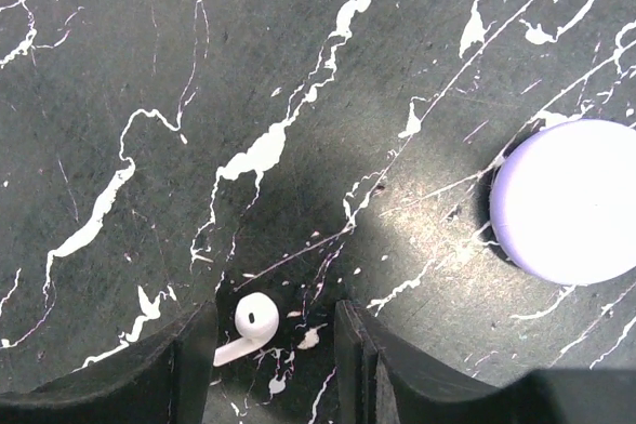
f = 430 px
The camera is separated from the tiny white earbud by 147 millimetres.
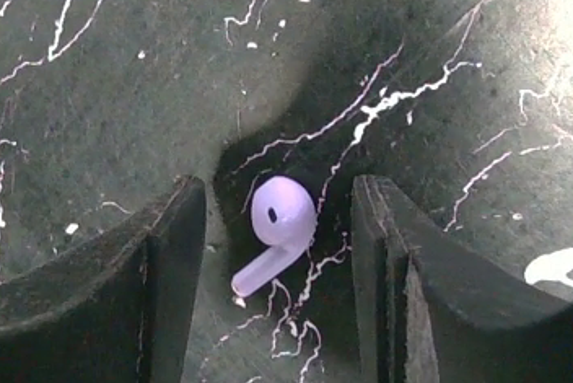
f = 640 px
The camera is separated from the white earbud at (284,214) by 147 millimetres.
